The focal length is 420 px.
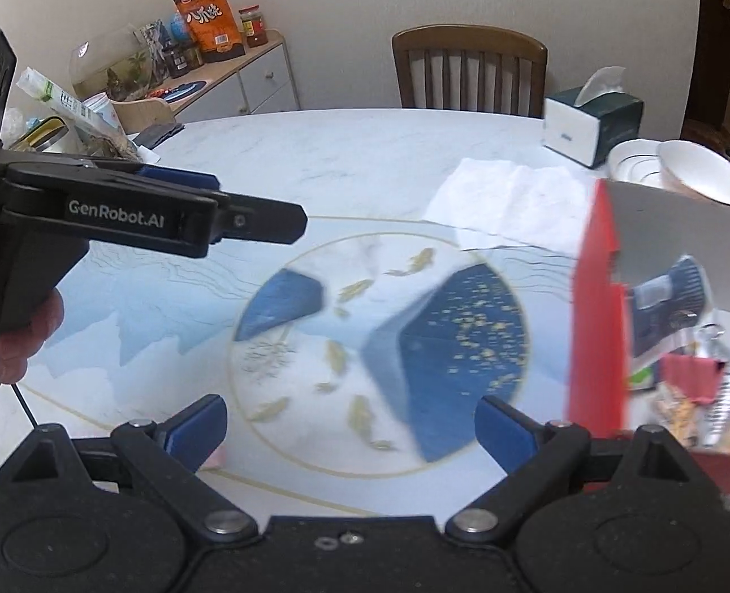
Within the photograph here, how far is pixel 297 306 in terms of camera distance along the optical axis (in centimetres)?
36.9

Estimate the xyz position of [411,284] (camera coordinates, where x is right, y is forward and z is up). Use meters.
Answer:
(0.041, 0.370, 0.010)

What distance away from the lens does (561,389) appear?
0.279m

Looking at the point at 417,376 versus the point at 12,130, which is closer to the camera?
the point at 417,376

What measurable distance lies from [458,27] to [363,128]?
0.669 m

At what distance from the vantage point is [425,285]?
14.47 inches

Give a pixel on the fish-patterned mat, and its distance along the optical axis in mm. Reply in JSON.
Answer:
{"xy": [306, 312], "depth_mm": 364}

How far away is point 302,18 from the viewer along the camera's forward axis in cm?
109.5

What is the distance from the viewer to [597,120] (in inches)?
16.42

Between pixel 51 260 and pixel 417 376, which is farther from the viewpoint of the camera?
pixel 417 376

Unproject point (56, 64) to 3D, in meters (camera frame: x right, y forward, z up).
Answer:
(-0.735, 0.694, 0.564)

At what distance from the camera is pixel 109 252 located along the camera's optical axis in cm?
48.2

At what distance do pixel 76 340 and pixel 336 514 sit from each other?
33.6 centimetres

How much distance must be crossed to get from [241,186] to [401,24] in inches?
34.32

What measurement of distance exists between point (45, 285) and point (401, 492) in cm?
23.0

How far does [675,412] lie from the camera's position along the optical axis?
215 millimetres

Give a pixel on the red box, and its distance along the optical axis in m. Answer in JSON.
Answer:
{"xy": [594, 323], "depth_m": 0.239}

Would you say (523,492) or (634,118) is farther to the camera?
(634,118)

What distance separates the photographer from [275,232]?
173mm
